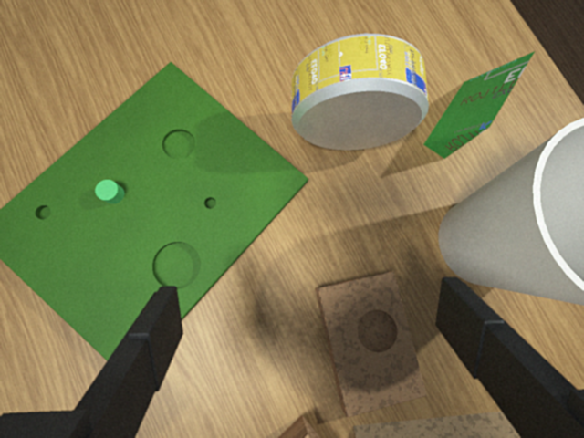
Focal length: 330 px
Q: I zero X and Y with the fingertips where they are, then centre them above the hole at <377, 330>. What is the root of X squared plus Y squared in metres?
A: 0.06
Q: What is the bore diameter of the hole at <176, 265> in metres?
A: 0.03
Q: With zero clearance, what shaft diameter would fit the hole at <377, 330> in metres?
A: 0.03
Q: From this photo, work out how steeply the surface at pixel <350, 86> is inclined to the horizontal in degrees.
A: 48
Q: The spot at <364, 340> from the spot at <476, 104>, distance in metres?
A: 0.18
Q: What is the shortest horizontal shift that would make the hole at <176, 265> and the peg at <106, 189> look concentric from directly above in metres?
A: 0.06
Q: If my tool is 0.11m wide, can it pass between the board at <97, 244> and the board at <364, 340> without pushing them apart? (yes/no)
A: No
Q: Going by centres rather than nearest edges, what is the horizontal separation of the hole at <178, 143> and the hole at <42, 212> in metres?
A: 0.10
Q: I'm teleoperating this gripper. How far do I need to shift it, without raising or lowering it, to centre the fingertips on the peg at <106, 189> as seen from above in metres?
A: 0.14
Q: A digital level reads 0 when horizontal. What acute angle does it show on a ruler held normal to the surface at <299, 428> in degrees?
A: 0
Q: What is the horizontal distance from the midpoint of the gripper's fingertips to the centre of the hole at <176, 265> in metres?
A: 0.08
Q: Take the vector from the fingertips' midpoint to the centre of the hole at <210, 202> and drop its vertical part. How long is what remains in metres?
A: 0.09
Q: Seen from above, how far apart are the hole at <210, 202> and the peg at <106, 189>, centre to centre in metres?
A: 0.06
